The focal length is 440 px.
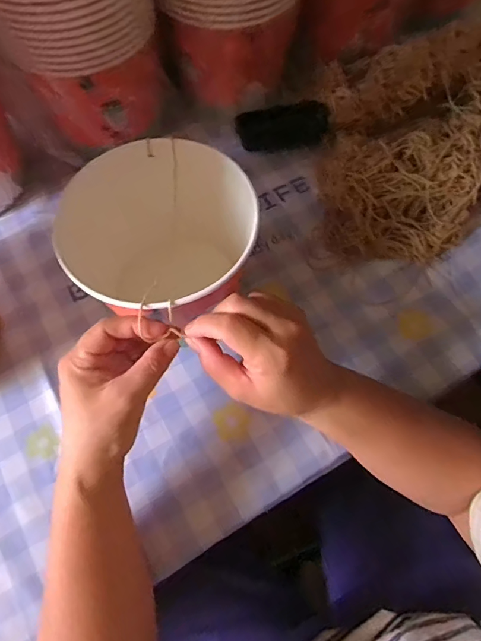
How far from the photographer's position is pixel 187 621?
48.8 centimetres

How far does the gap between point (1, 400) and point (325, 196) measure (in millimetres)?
417

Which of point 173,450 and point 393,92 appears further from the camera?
point 393,92

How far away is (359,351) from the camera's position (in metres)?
0.453

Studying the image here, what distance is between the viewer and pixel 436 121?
51.5cm

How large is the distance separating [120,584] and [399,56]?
61.5cm

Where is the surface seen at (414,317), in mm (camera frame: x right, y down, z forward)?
(184, -3, 466)

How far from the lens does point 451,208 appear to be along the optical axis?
492 mm

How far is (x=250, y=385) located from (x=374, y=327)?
0.197 meters

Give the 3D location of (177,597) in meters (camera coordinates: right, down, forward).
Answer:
(-0.072, 0.313, 0.497)

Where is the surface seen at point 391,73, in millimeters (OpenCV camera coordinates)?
(180, -293, 522)

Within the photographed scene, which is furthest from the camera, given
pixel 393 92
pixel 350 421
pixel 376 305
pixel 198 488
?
pixel 393 92

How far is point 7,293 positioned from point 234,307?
29.9cm

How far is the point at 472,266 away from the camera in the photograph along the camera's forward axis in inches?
19.47

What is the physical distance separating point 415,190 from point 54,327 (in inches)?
16.41

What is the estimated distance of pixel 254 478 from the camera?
0.405 m

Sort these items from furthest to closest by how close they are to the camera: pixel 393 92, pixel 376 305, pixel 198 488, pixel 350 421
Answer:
pixel 393 92 → pixel 376 305 → pixel 198 488 → pixel 350 421

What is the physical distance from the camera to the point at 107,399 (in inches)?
12.04

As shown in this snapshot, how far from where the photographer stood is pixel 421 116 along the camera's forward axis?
0.515 m

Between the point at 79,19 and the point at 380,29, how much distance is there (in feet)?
1.232

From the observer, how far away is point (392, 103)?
51.9cm

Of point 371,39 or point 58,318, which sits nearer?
point 58,318

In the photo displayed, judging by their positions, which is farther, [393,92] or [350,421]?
[393,92]
